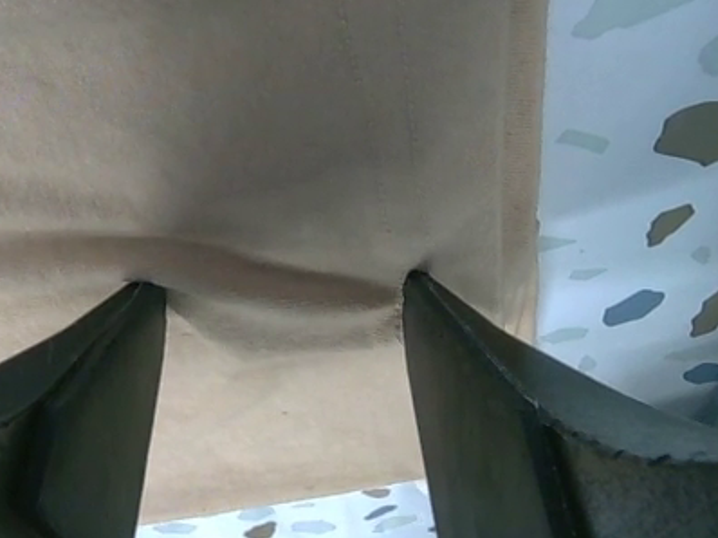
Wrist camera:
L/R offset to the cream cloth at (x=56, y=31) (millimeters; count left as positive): 33
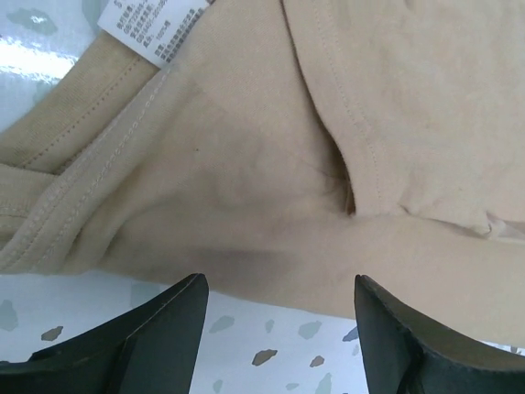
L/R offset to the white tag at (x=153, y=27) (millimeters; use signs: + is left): 45
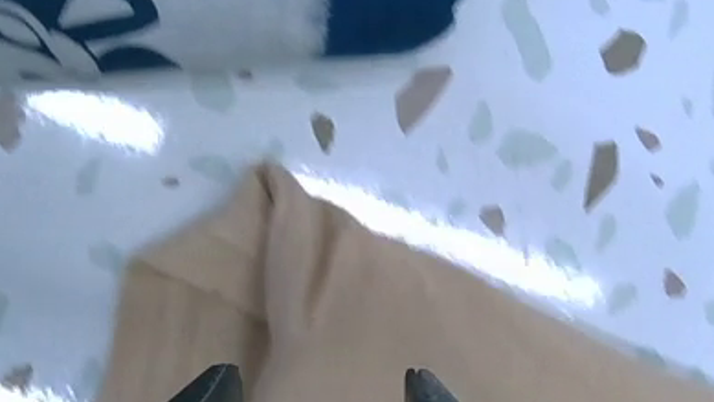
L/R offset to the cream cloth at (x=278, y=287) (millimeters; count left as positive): 18
